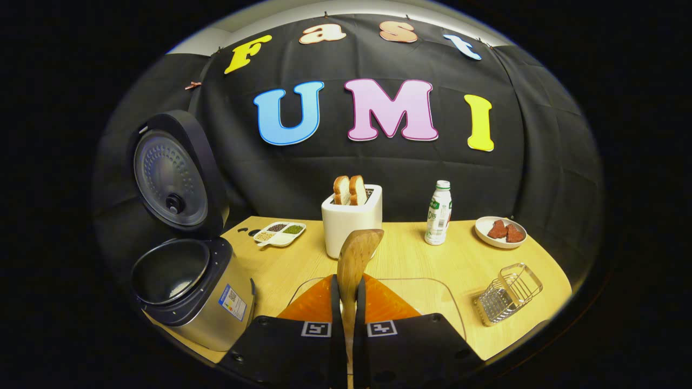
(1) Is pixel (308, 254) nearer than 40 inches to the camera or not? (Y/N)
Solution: Y
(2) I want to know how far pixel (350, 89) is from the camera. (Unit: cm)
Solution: About 56.7 centimetres.
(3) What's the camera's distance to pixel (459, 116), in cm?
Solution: I'd estimate 55.8 centimetres.
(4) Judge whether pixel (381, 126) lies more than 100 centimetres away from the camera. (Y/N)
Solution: N
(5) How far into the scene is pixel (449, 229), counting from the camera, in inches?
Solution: The camera is 20.9 inches from pixel (449, 229).
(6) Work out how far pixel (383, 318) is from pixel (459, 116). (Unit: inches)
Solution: The distance is about 32.9 inches.
